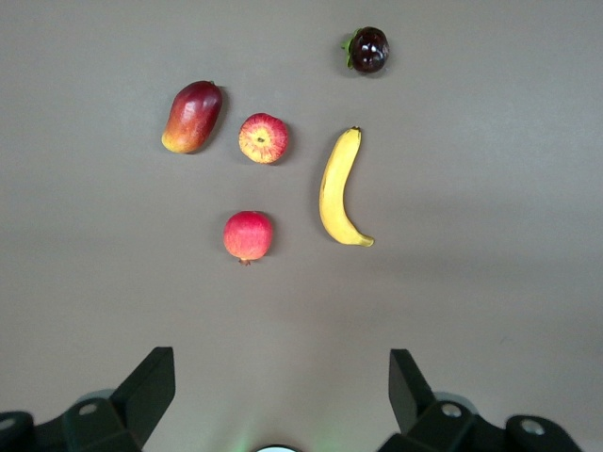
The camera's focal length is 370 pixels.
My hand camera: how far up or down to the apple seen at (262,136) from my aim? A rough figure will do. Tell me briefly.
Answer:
Nudge it 17 centimeters up.
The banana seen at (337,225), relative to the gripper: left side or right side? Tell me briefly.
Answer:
Right, judging by the image.
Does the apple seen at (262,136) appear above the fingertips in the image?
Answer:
Yes.
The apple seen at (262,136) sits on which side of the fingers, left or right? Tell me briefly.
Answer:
Hmm, left.
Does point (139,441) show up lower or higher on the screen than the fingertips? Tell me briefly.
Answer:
Point (139,441) is lower in the photo.
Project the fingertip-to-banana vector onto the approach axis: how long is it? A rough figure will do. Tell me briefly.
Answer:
Roughly 42 centimeters.
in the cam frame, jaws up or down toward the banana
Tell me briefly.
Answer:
Up, in its own frame.
